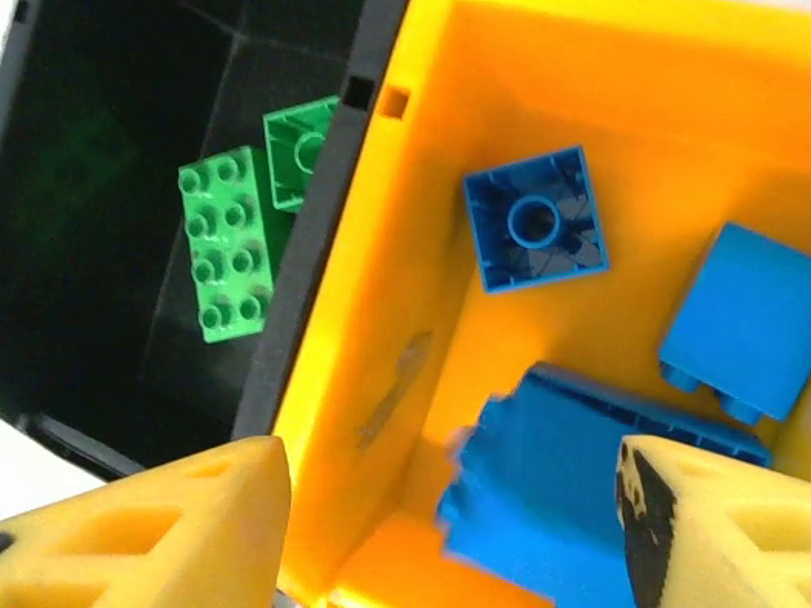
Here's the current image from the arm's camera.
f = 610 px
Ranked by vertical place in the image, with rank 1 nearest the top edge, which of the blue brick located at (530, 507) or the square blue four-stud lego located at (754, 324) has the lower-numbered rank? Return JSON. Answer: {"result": "the square blue four-stud lego"}
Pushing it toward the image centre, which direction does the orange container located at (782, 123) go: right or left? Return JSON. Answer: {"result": "left"}
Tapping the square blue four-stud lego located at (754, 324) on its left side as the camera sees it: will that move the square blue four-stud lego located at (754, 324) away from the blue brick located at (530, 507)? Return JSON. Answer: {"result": "yes"}
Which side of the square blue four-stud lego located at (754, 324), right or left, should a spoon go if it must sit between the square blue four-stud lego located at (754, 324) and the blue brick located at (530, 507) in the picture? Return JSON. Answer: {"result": "left"}
